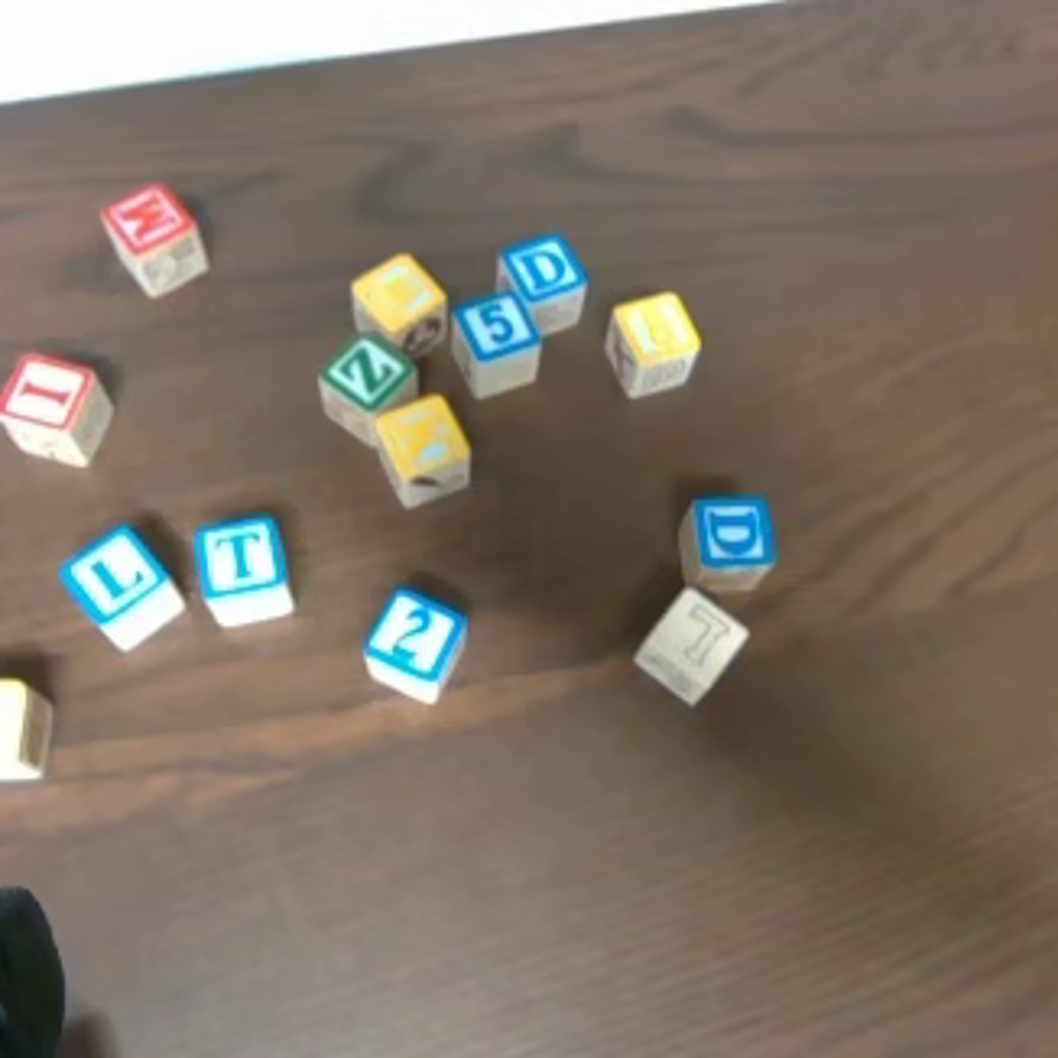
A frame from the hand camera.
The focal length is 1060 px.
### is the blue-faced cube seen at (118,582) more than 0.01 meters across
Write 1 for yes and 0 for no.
1

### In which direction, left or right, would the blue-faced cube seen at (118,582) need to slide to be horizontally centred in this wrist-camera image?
Right

